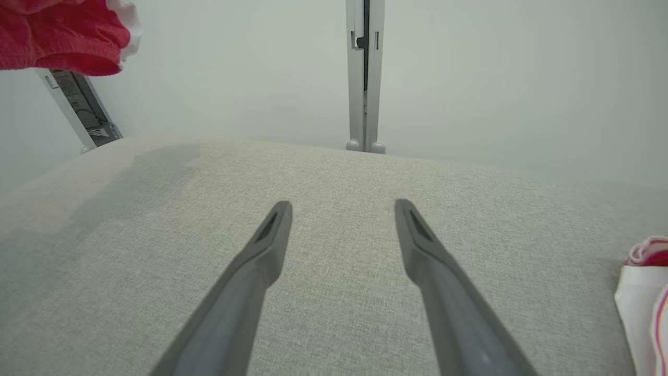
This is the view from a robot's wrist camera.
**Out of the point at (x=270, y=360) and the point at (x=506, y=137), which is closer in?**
the point at (x=270, y=360)

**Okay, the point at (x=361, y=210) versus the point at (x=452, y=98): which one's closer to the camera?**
the point at (x=361, y=210)

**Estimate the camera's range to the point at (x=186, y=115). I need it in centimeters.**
86.6 cm

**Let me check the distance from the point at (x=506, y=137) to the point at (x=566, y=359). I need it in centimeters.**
55.1 cm

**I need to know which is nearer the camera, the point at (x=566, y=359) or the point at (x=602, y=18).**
the point at (x=566, y=359)

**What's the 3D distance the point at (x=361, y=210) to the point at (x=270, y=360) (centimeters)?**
16.1 cm

